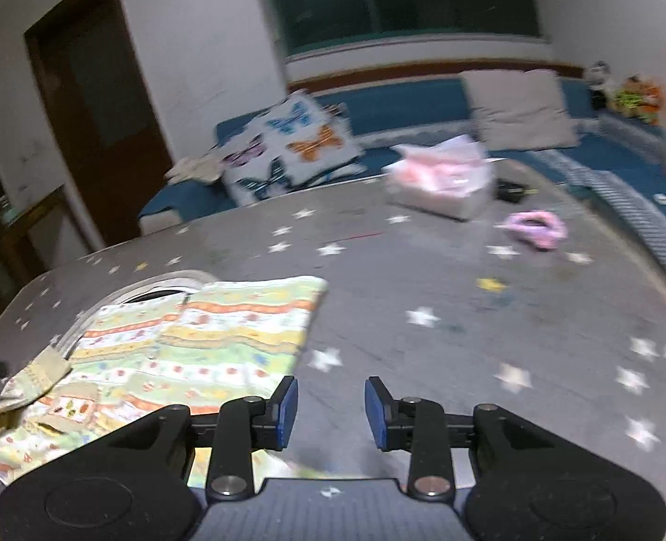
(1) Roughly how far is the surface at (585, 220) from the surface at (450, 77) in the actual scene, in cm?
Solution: approx. 159.9cm
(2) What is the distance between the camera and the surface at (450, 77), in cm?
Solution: approx. 156.9cm
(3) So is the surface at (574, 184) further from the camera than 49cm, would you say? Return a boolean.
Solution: true
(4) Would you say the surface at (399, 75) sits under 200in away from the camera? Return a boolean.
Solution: true
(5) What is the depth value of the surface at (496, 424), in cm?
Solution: approx. 7.5cm
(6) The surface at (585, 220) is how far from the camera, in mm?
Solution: approx. 340mm
